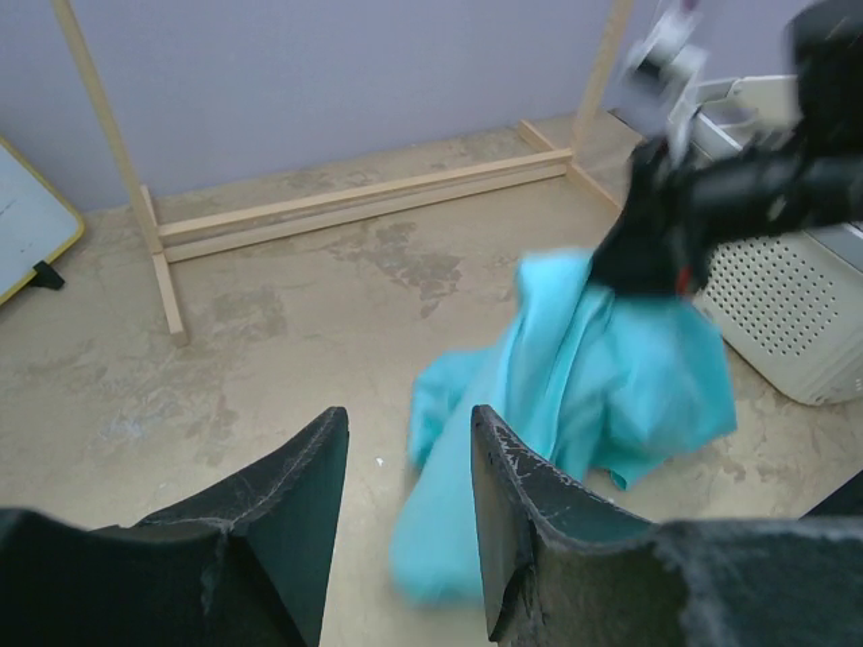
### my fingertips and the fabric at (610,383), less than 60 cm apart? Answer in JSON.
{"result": true}

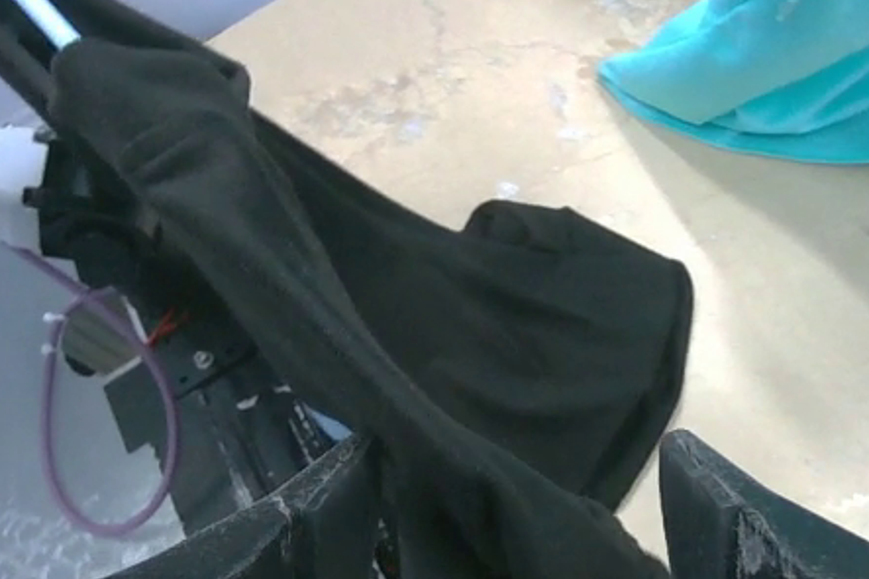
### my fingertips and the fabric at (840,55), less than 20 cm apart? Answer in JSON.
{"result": false}

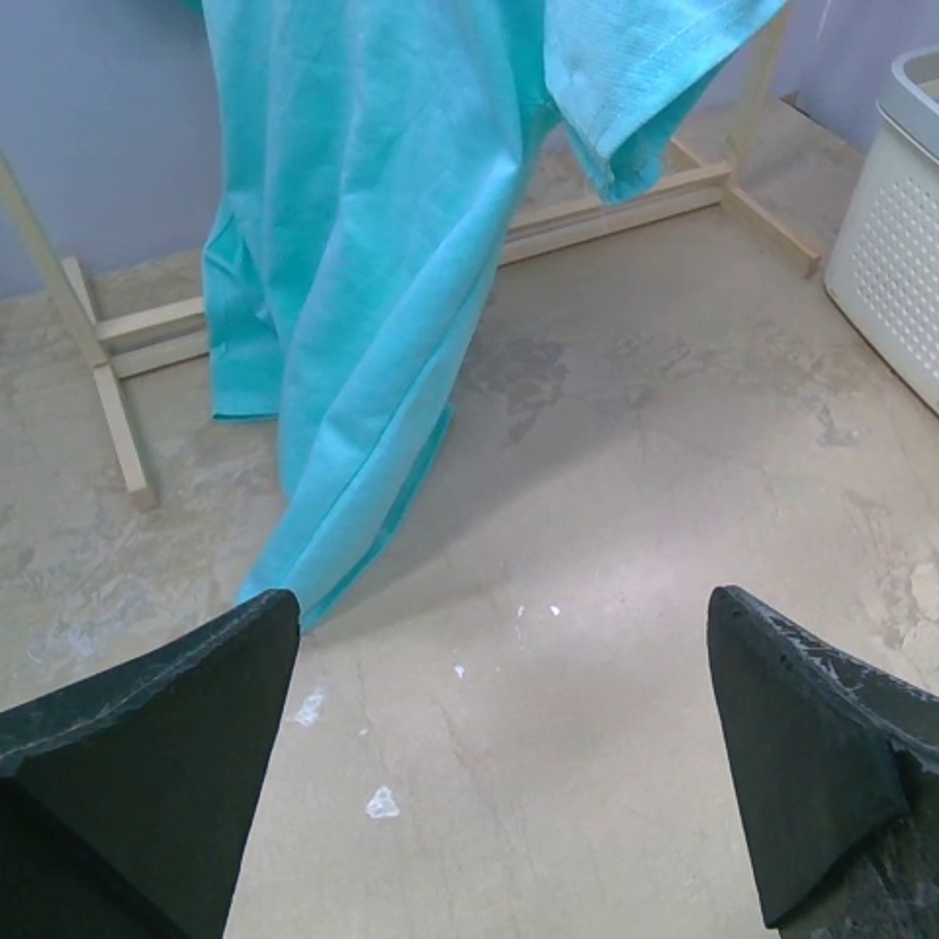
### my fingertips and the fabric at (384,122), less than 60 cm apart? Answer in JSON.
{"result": true}

